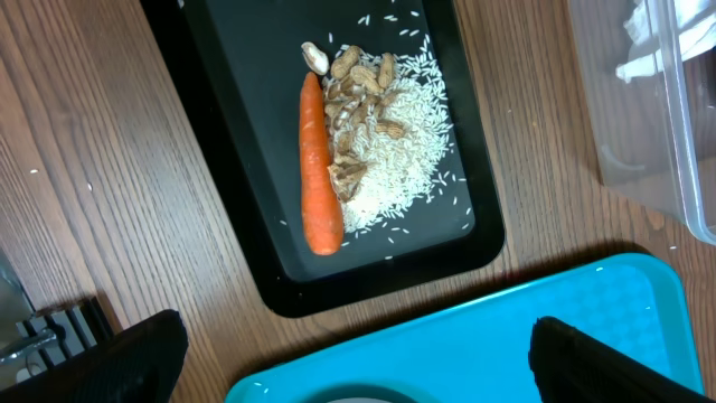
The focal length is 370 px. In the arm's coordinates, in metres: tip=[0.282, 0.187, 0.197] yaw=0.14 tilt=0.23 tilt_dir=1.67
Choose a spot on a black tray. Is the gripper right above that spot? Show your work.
Black tray: at (244, 124)
Spot straight below the gripper: (356, 194)
Error right in the picture ≈ -0.087 m
Error up in the picture ≈ 0.049 m
Picture right, in the arm's axes = (cos(yaw), sin(yaw)) = (cos(0.14), sin(0.14)) = (0.990, 0.140)
Picture up, in the arm's axes = (-sin(yaw), cos(yaw)) = (-0.140, 0.990)
Move = error right · picture right + error up · picture up = -0.087 · (0.990, 0.140) + 0.049 · (-0.140, 0.990) = (-0.093, 0.036) m
New position = tip + move = (0.282, 0.187) + (-0.093, 0.036) = (0.189, 0.223) m
Distance to move = √((-0.093)² + 0.036²) = 0.100 m
Lined up (within 0.02 m)? 0.100 ≥ 0.02, so no
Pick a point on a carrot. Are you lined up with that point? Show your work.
Carrot: at (321, 213)
Spot straight below the gripper: (356, 194)
Error right in the picture ≈ -0.025 m
Error up in the picture ≈ -0.014 m
Picture right, in the arm's axes = (cos(yaw), sin(yaw)) = (cos(0.14), sin(0.14)) = (0.990, 0.140)
Picture up, in the arm's axes = (-sin(yaw), cos(yaw)) = (-0.140, 0.990)
Move = error right · picture right + error up · picture up = -0.025 · (0.990, 0.140) + (-0.014) · (-0.140, 0.990) = (-0.023, -0.017) m
New position = tip + move = (0.282, 0.187) + (-0.023, -0.017) = (0.259, 0.170) m
Distance to move = √((-0.023)² + (-0.017)²) = 0.029 m
Lined up (within 0.02 m)? 0.029 ≥ 0.02, so no
